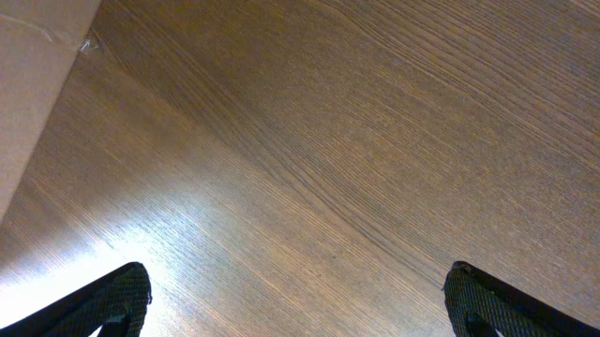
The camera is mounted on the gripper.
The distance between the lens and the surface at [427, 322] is 301 millimeters.
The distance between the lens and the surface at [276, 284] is 338 millimeters.
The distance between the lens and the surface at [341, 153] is 310 millimeters.
